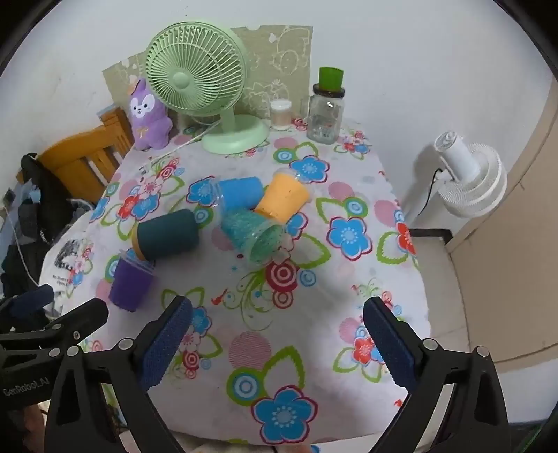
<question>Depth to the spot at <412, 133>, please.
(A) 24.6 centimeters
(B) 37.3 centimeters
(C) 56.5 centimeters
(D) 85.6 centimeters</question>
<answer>(C) 56.5 centimeters</answer>
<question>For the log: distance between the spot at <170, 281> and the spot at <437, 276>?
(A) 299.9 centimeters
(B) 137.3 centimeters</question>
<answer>(B) 137.3 centimeters</answer>
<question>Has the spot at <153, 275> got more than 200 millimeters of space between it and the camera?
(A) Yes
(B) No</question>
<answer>(A) Yes</answer>
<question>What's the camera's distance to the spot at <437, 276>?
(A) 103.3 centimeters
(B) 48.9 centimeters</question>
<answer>(A) 103.3 centimeters</answer>
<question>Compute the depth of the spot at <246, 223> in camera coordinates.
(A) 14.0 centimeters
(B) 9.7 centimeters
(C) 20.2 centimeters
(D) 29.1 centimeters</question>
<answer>(D) 29.1 centimeters</answer>
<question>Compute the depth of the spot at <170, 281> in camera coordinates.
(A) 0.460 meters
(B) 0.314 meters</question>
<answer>(B) 0.314 meters</answer>
